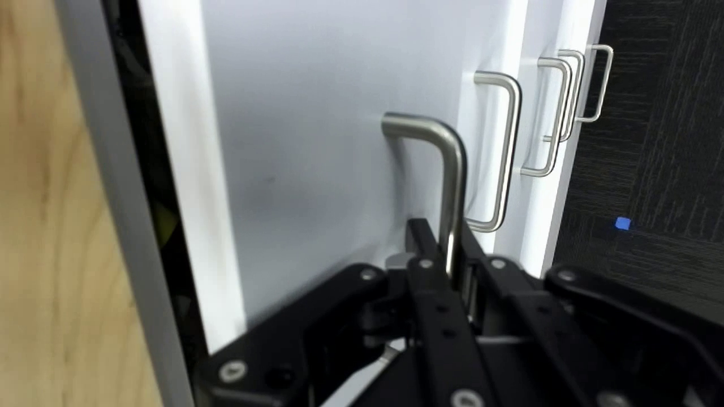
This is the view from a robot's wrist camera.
* **point x=654, y=110 range from camera:** 729 millimeters
* **greater camera distance (point x=125, y=363, the silver bar handle at x=455, y=163):** the silver bar handle at x=455, y=163
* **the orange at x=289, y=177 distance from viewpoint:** not in view
* **pixel of the wooden worktop:** x=56, y=237
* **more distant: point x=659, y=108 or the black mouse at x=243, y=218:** no black mouse visible
* **white top drawer visible:** yes
* **point x=194, y=160 z distance from camera:** 94 millimeters
